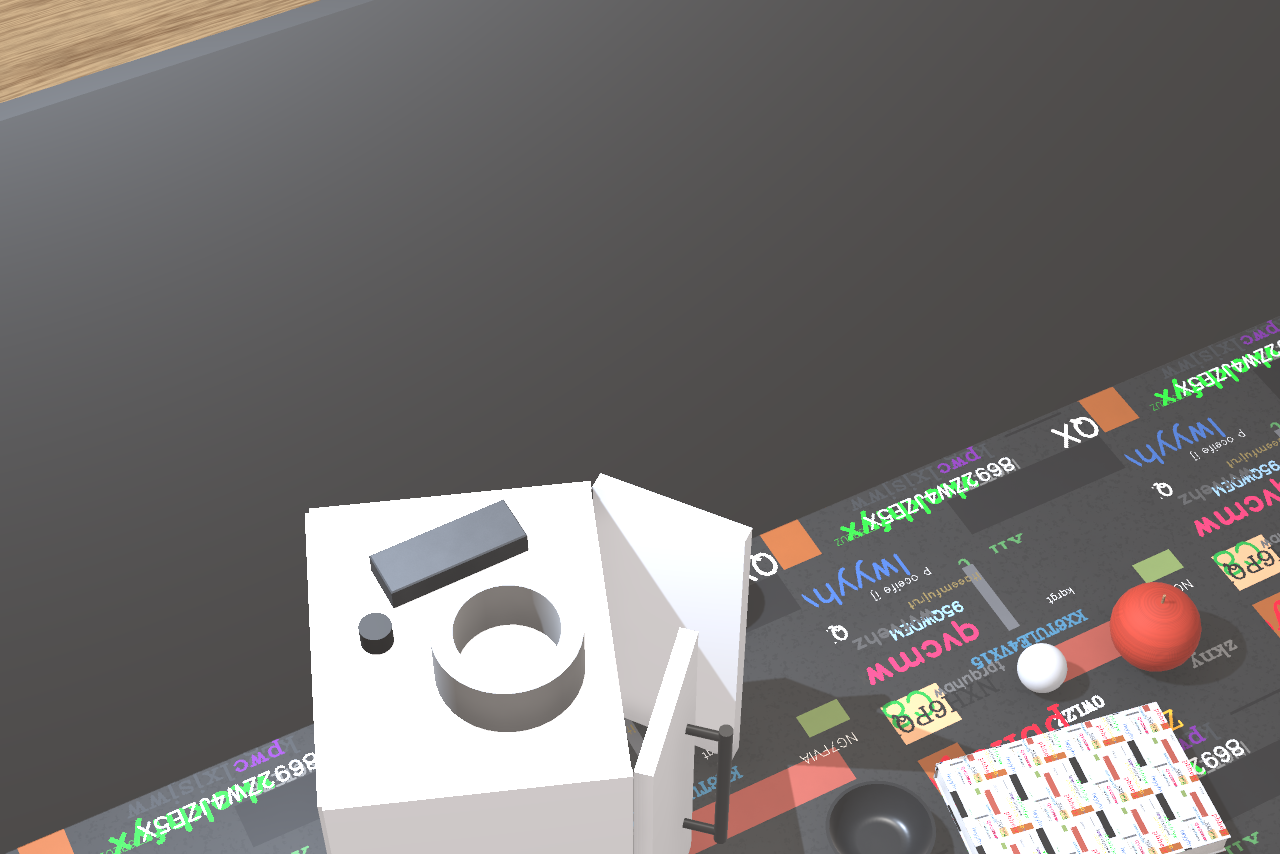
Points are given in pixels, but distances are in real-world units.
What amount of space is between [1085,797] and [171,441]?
2.907ft

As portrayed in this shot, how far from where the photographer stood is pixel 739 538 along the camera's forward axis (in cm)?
172.2

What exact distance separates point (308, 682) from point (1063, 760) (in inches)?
36.36

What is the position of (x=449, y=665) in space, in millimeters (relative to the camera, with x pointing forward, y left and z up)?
(1590, 131, -164)

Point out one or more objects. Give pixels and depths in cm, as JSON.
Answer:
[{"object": "cap", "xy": [376, 633], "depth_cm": 164.3}]

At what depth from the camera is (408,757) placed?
1598 mm

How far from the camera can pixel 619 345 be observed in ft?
7.75

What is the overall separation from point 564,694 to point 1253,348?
96.0 centimetres

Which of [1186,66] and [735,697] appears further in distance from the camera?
[1186,66]

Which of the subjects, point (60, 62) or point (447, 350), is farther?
point (60, 62)

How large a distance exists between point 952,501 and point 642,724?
0.38m

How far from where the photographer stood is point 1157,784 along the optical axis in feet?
6.29

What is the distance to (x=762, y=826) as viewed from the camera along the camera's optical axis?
191.5 cm

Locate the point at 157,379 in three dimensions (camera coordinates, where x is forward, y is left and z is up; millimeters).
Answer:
(2075, 434, 43)

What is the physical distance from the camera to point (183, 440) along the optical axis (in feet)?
7.05

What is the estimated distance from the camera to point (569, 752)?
1601 mm

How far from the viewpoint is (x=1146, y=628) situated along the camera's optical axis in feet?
6.46

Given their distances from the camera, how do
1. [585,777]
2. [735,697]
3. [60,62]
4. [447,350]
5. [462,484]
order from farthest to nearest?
[60,62] → [462,484] → [447,350] → [735,697] → [585,777]
